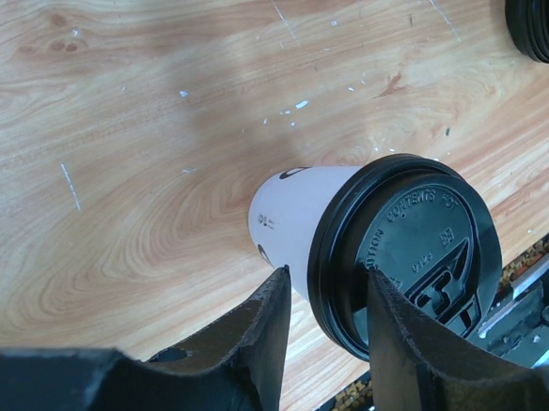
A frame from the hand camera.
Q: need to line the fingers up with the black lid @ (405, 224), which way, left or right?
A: From what I can see, right.
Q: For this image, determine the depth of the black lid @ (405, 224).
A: The camera is 15.2 centimetres from the black lid @ (405, 224).
